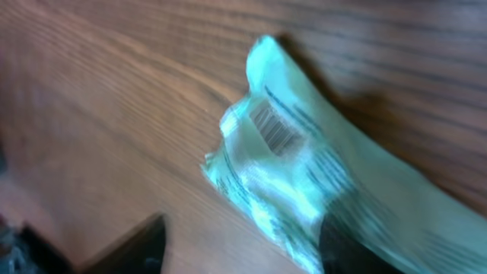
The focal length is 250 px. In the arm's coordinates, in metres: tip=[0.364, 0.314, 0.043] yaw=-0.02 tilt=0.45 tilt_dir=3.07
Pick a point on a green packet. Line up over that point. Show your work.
Green packet: at (297, 167)
Spot straight below the gripper: (256, 203)
Gap right in the image ≈ 0.016 m
Gap up in the image ≈ 0.021 m
Image right, in the arm's axes = (cos(yaw), sin(yaw)) = (cos(-0.02), sin(-0.02)) = (1.000, -0.020)
Image up, in the arm's axes = (-sin(yaw), cos(yaw)) = (0.020, 1.000)
Move = gap right * image right + gap up * image up = 0.016 * (1.000, -0.020) + 0.021 * (0.020, 1.000) = (0.016, 0.021) m
Target = tip + move = (0.364, 0.314) + (0.016, 0.021) = (0.380, 0.335) m
Distance to move = sqrt(0.016^2 + 0.021^2) = 0.026 m
Lined up already (within 0.02 m)? 0.026 >= 0.02, so no
